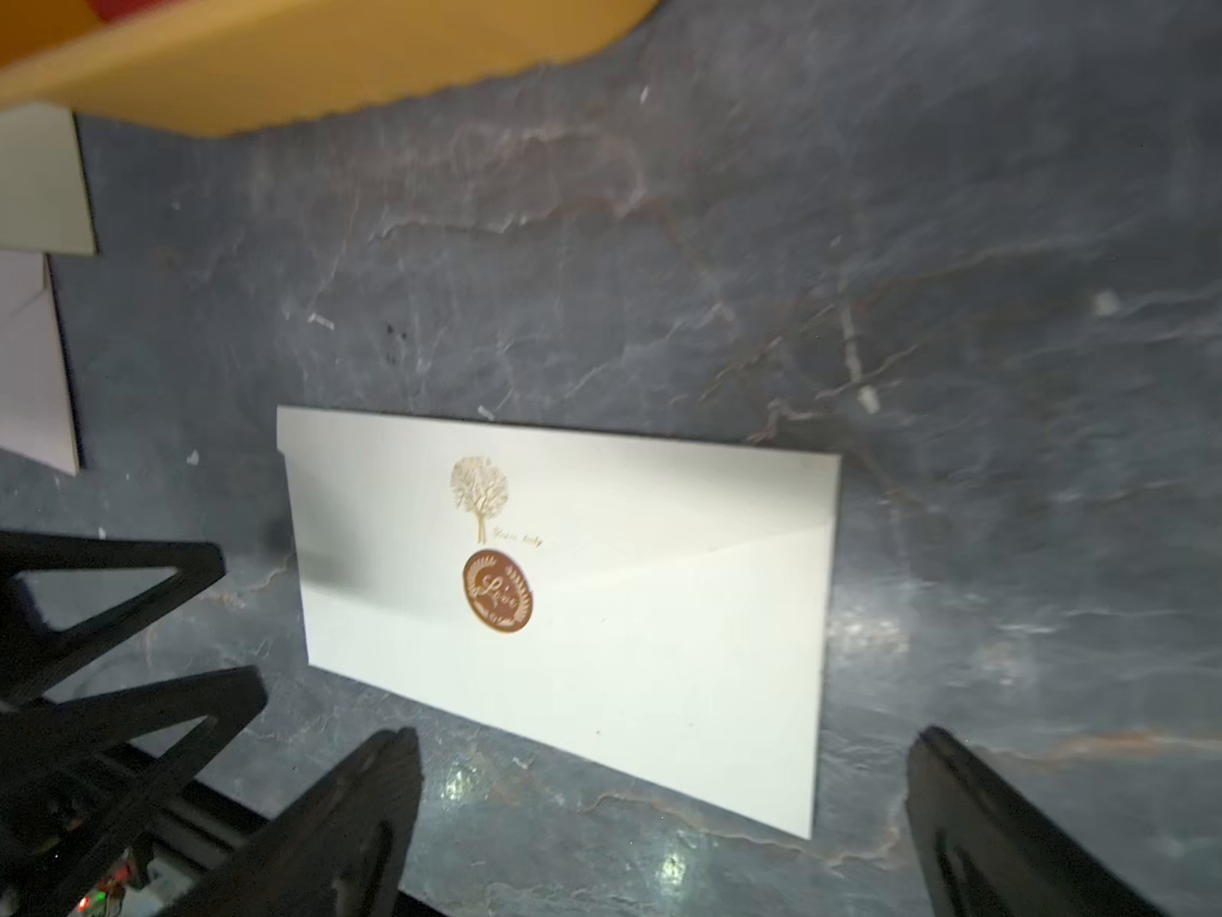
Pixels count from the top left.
The cream envelope @ [652, 663] is roughly 11.0 cm across.
From the cream envelope @ [652, 663] to the shallow mustard-yellow plastic storage box @ [195, 65] it is 18.6 cm.
The estimated depth of the shallow mustard-yellow plastic storage box from the camera is 11.9 cm.
In this image, the depth of the cream envelope @ [652, 663] is roughly 16.8 cm.
